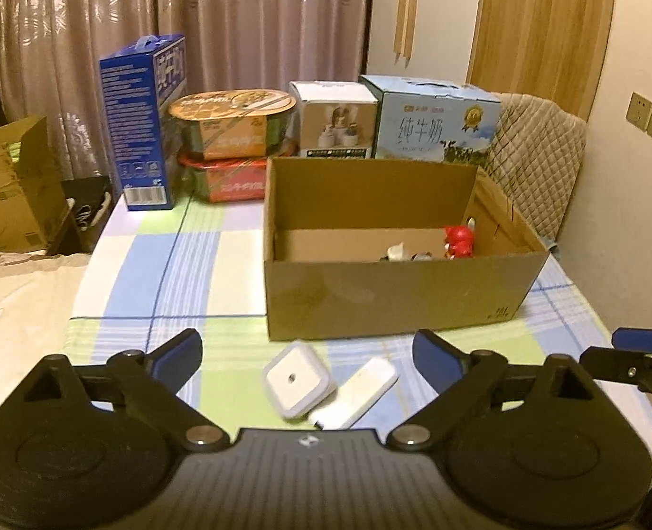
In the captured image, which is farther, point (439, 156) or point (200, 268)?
point (439, 156)

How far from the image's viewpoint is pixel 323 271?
0.331 metres

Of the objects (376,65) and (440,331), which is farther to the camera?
(376,65)

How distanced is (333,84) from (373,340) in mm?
460

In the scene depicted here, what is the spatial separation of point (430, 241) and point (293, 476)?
0.548m

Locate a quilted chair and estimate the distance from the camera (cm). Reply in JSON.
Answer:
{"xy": [535, 155], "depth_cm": 79.1}

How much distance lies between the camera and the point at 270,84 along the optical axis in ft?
4.437

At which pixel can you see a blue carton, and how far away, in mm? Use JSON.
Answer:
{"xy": [145, 121], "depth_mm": 455}

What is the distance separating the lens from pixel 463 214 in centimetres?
57.1

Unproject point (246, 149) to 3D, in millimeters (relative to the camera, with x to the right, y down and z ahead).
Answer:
(-124, -181, 527)

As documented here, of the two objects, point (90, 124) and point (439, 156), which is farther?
point (90, 124)

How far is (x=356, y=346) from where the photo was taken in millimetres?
412

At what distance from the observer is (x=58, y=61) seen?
3.312 ft

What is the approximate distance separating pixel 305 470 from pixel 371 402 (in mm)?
318

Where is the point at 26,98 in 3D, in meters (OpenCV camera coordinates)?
(-1.396, -0.765, 1.068)

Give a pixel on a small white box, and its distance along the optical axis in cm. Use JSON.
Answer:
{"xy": [338, 119], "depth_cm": 54.9}

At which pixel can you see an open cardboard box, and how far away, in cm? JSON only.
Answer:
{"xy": [392, 297], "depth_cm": 37.0}

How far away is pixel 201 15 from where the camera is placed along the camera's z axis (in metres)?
1.072

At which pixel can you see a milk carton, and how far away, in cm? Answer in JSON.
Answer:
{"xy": [435, 121], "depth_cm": 58.6}

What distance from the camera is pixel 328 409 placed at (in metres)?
0.332

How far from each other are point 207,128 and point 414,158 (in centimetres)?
37.6

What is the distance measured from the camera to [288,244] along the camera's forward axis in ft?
1.744
